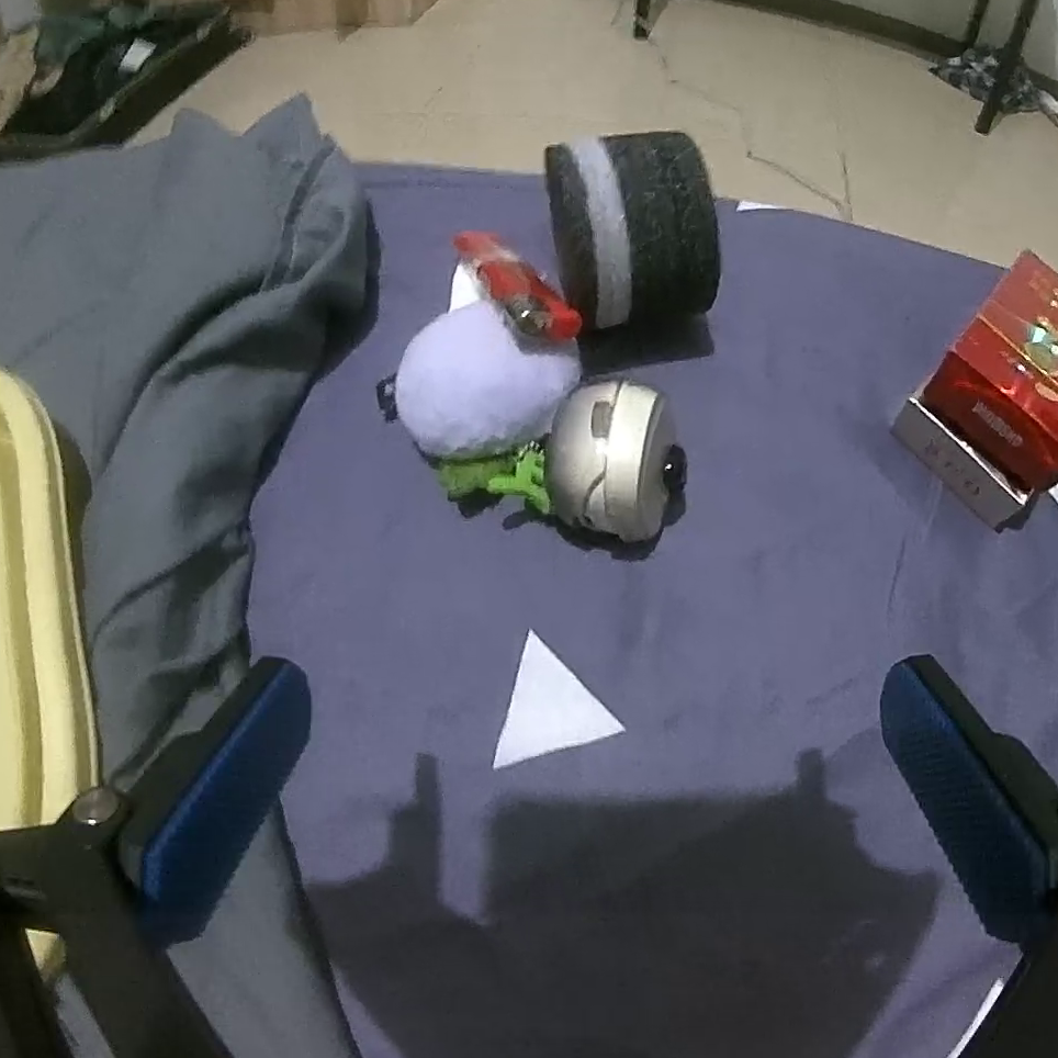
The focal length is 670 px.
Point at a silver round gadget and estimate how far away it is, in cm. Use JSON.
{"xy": [609, 461], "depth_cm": 18.6}
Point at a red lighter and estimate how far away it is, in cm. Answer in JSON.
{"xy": [516, 285], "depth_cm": 22.2}
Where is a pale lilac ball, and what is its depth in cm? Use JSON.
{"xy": [481, 390], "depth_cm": 20.8}
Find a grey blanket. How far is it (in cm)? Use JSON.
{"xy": [162, 296], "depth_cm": 20.1}
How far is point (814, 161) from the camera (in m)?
1.114
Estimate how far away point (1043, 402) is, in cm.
17.7
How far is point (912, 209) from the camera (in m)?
1.065
